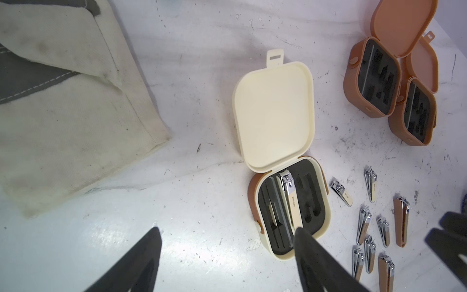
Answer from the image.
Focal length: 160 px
The loose clippers at (x=342, y=191) lies roughly 23.2 cm from the fingertips.
The long bronze clippers at (x=401, y=222) lies roughly 38.8 cm from the fingertips.
